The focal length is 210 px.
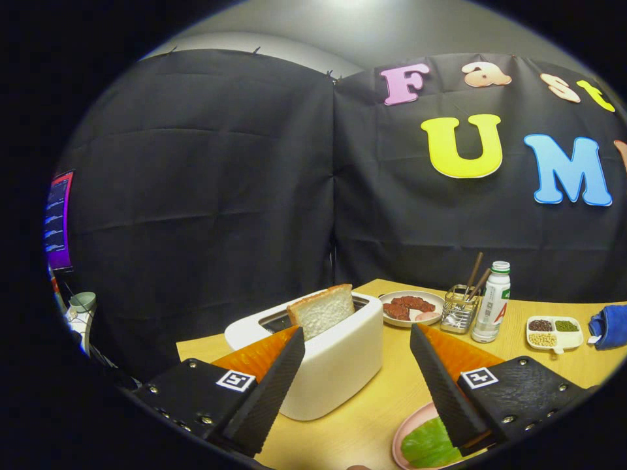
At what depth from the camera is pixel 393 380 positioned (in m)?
0.25

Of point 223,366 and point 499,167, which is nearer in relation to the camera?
point 223,366

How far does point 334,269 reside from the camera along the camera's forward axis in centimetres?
100.5

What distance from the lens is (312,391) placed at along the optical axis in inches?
6.84

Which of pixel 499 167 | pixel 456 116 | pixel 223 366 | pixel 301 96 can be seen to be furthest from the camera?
pixel 301 96

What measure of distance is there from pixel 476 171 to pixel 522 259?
1.212 ft

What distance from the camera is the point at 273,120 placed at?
2.490 ft

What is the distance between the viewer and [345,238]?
936 millimetres

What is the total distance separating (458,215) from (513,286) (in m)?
0.34

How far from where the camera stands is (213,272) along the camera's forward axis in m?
0.68

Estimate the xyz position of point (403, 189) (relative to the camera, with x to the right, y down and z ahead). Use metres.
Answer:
(0.325, -0.197, 0.721)

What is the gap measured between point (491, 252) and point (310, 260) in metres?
0.70

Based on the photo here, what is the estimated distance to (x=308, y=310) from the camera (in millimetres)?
216

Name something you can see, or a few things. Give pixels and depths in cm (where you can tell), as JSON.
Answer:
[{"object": "wooden table", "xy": [387, 398], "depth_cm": 21.4}, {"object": "white toaster", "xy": [328, 356], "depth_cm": 18.9}, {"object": "blue cloth", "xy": [617, 324]}, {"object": "pink plate", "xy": [400, 440]}, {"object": "white bottle", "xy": [492, 301], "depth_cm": 26.8}]

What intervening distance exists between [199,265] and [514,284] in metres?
1.05

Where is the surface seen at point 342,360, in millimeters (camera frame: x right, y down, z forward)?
(25, 165, 205)

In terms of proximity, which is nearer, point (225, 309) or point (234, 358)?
point (234, 358)

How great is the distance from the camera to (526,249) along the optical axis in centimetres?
40.8
